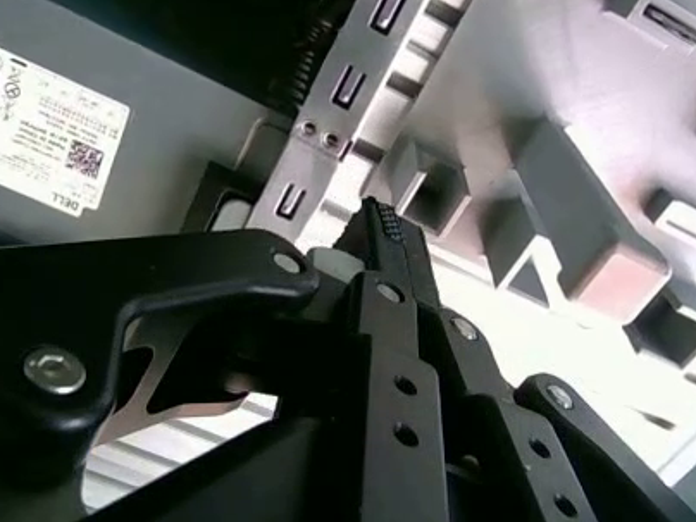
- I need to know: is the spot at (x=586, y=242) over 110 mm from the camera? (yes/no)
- yes
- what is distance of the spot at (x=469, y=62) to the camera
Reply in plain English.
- Its depth is about 343 mm.
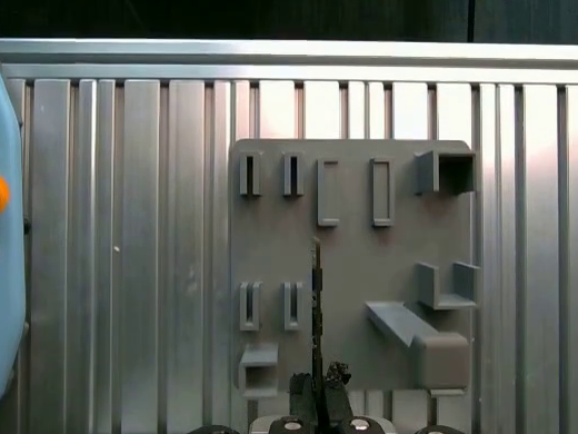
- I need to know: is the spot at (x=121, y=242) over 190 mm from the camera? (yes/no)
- yes
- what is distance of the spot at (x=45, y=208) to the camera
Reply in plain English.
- Its depth is about 379 mm.
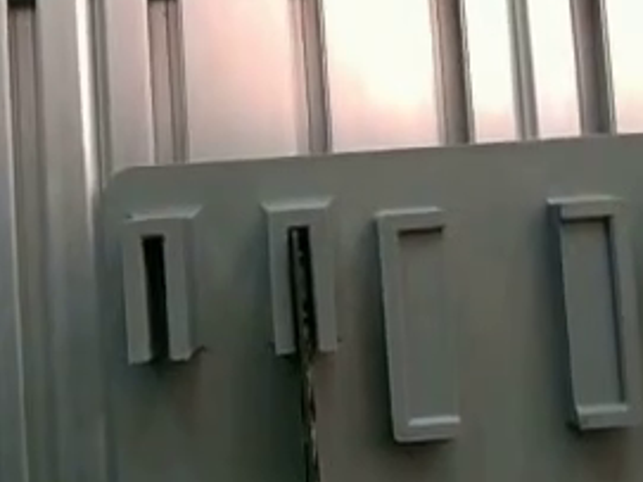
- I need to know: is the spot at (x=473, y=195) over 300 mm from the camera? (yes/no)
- no
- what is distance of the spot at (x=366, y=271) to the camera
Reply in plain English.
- Its depth is about 253 mm.
